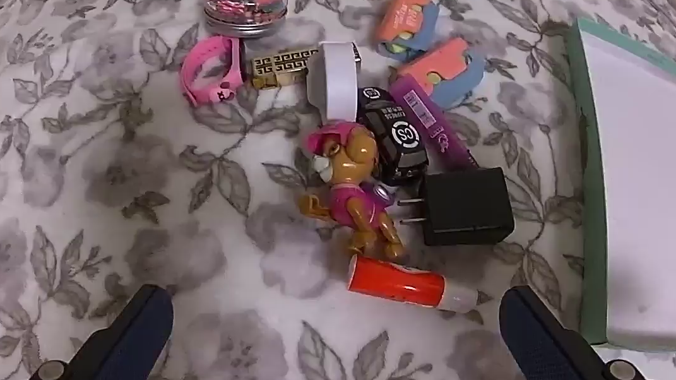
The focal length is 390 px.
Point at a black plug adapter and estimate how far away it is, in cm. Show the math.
Location: (466, 206)
Edge pixels: (453, 171), (460, 244)
Size in the image = √((460 − 453)² + (244 − 171)²) = 73 px
Physical size ≈ 4.3 cm
Depth = focal length × physical size ÷ size in the image = 390 × 4.3 ÷ 73 = 23.0 cm
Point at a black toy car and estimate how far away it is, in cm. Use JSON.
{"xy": [403, 161], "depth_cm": 22.8}
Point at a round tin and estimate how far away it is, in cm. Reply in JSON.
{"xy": [245, 7], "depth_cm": 26.7}
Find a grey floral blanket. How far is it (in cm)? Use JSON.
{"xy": [42, 172], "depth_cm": 24.5}
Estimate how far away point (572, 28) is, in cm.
29.6
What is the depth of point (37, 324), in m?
0.196
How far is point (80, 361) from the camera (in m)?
0.066
